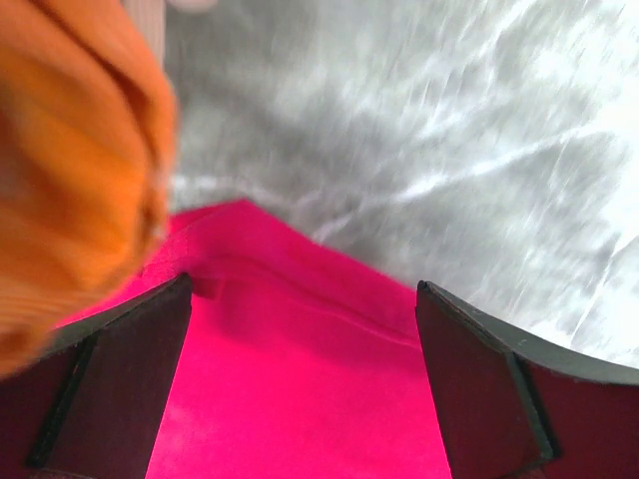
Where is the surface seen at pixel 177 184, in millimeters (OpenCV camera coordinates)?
(-58, -24, 160)

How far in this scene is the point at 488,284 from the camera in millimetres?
180

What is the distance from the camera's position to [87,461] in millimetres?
85

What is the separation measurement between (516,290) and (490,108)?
84 millimetres

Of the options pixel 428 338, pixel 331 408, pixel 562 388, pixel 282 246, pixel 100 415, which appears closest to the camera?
pixel 562 388

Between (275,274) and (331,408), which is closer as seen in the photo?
(275,274)

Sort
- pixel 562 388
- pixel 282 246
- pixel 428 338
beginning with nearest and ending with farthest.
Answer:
pixel 562 388, pixel 428 338, pixel 282 246

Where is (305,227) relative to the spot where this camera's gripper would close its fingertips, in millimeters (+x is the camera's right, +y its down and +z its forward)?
(0, -24, 19)

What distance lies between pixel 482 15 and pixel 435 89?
1.33 inches

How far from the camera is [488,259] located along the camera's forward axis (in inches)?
7.00

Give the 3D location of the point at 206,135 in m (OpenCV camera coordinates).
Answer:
(-0.045, -0.043, 0.157)

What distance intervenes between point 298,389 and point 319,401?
0.012 meters

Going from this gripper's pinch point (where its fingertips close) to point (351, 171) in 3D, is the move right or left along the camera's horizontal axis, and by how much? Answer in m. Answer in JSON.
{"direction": "right", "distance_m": 0.020}

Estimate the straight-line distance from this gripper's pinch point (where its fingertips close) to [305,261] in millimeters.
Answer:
17

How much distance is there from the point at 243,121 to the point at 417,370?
0.135 meters

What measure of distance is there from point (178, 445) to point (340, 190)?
14.1 centimetres

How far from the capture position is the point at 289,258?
0.530ft

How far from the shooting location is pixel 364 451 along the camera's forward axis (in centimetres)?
19.2

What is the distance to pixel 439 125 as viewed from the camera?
0.537 ft

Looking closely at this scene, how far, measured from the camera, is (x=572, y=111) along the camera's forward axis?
167 mm

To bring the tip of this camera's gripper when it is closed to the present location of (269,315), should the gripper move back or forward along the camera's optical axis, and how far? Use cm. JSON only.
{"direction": "forward", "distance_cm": 2.1}

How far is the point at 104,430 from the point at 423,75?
162 mm

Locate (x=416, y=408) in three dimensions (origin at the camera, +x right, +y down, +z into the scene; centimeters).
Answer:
(4.8, 8.1, 18.9)

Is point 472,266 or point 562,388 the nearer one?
point 562,388

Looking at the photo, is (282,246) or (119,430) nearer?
(119,430)

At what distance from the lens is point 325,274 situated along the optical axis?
0.545ft

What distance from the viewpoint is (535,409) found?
68mm
